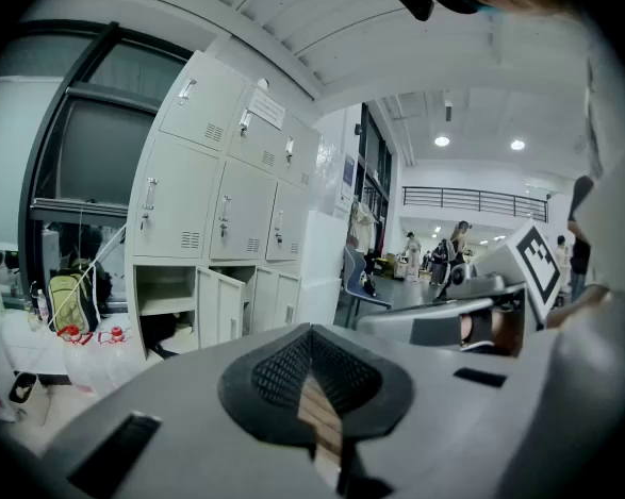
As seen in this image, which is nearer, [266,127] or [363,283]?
[266,127]

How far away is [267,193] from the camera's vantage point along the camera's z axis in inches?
30.53

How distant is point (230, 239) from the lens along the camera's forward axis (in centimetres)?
66.0

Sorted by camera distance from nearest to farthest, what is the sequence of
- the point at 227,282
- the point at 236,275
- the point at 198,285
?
the point at 227,282
the point at 198,285
the point at 236,275

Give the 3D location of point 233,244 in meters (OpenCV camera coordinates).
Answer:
(-0.353, -0.023, 0.675)

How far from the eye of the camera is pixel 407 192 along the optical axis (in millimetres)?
6037

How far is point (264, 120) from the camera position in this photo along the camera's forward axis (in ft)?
2.190

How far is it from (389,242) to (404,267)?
1113 millimetres

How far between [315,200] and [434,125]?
19.654ft

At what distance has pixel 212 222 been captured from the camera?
58.9 cm

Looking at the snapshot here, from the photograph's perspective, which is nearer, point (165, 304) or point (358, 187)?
point (165, 304)

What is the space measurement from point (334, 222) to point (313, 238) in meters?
0.262

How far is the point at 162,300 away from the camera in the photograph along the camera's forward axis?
0.565m

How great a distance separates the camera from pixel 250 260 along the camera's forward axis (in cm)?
76.0

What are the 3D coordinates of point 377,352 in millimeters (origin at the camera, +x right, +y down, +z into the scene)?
(30, 48, 65)

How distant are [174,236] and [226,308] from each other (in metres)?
0.328

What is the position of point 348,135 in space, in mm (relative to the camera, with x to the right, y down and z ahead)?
(588, -1819, 2212)

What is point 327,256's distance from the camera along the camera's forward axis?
49.13 inches

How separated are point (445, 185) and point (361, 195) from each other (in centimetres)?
498.7

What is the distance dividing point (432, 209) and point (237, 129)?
727.8 centimetres

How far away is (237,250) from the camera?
2.290 feet

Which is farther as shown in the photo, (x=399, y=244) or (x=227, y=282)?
(x=399, y=244)

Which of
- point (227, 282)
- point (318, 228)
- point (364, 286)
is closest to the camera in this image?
point (227, 282)
